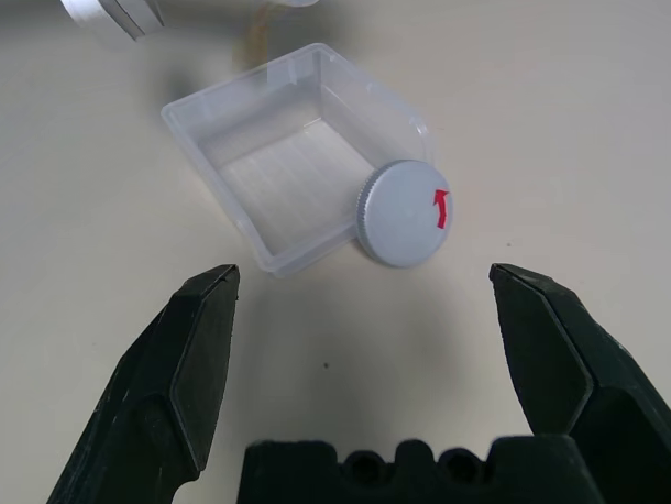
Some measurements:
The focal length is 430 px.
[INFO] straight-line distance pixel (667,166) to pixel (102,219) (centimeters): 32.9
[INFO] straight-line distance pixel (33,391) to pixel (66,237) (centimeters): 9.0
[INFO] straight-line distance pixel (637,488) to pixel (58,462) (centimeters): 20.2
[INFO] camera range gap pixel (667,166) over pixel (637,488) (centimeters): 17.9
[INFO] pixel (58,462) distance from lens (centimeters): 17.7
